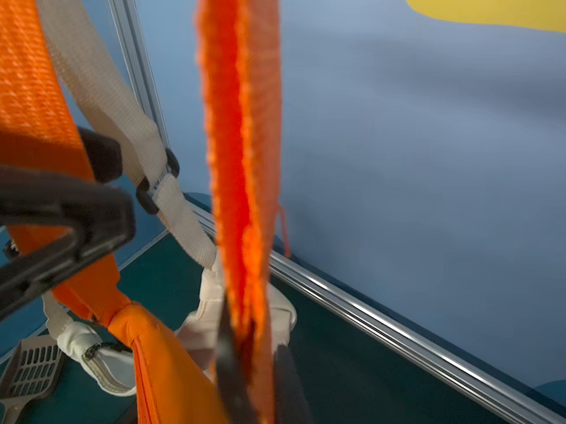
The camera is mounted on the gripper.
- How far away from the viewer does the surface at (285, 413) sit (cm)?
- 6.9 centimeters
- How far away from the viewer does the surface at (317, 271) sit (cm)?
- 61.2 centimeters
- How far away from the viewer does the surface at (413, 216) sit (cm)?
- 42.8 centimeters
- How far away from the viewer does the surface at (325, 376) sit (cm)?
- 52.2 centimeters
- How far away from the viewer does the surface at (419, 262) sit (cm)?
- 46.1 centimeters
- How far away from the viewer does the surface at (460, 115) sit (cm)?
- 33.4 centimeters
